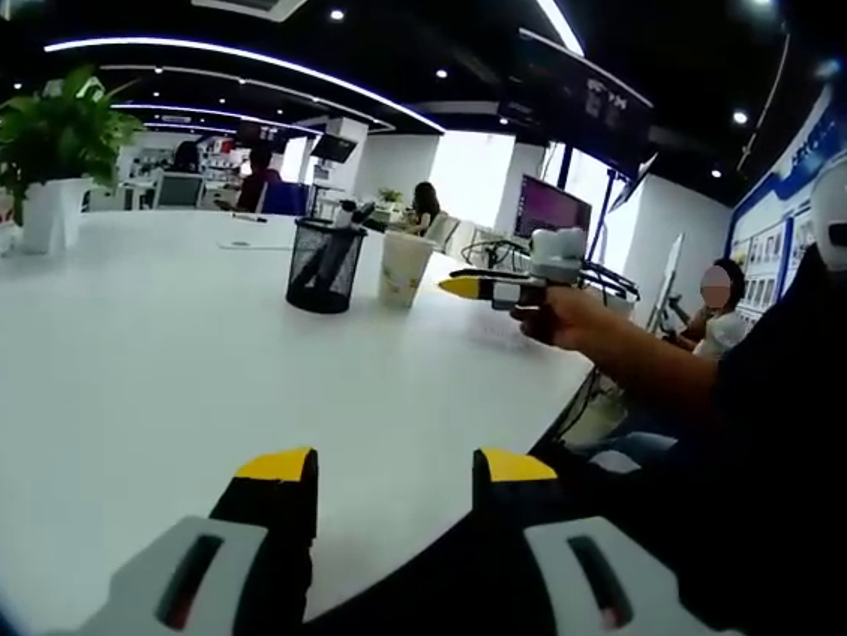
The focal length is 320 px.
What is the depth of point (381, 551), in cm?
11.7
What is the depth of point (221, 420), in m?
0.169
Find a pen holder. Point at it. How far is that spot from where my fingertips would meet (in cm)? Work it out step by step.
Where the fingertips would meet: at (382, 437), depth ≈ 12.4 cm
Pen holder: at (326, 255), depth ≈ 33.9 cm
Ahead = object depth − fingertip depth = 33.9 − 12.4 = 21.5 cm
Right of the fingertips ≈ -6.6 cm
Down from the fingertips ≈ -11.5 cm
Total distance = √(ahead² + right² + down²) = √(21.5² + (-6.6)² + (-11.5)²) = 25.3 cm
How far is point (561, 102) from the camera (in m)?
0.760
